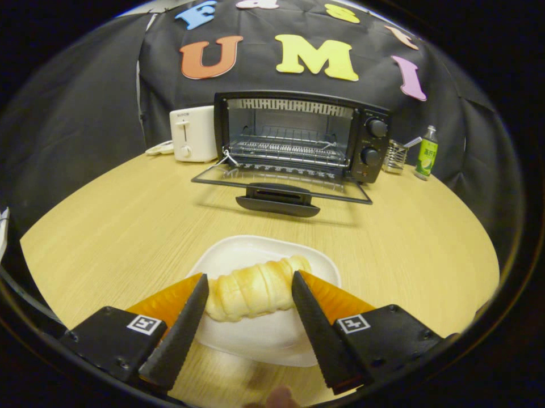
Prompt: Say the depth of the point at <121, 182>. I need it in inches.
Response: about 12.3 inches

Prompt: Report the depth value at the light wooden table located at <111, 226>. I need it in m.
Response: about 0.185 metres

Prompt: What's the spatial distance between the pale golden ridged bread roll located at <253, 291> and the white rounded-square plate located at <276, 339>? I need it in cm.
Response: about 5.2 centimetres

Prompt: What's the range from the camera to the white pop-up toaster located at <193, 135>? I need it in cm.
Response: about 36.0 centimetres

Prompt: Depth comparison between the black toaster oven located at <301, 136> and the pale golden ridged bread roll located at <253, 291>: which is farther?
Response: the black toaster oven

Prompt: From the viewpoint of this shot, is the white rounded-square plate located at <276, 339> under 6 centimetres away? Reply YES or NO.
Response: NO

